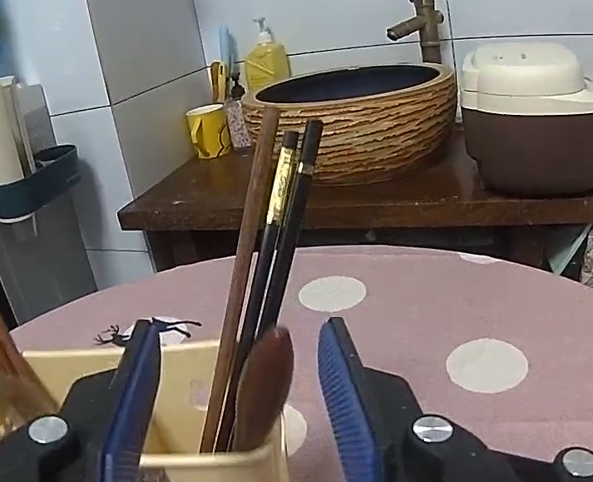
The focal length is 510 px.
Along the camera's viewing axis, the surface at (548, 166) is 621 mm out.
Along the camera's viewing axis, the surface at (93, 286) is 1063 mm out.
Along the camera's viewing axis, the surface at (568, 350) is 390 mm out.
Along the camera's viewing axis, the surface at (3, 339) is 222 mm out.
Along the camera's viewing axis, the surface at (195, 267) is 635 mm out.
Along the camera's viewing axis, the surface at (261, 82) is 1094 mm out.
